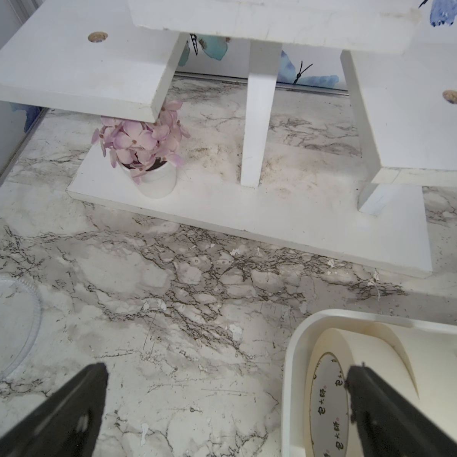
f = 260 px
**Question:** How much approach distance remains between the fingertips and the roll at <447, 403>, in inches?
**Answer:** 1.2 inches

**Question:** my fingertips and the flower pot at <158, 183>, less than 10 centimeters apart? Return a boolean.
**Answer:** False

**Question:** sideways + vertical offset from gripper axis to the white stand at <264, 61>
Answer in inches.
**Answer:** 1.2 inches right, 4.4 inches up

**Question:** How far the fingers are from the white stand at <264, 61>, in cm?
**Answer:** 21.7 centimeters

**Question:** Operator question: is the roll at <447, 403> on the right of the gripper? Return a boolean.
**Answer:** True

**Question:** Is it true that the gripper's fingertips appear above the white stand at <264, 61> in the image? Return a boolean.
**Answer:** False

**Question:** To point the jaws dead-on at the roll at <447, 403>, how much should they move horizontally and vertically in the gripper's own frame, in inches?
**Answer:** 5.2 inches right, 2.6 inches down

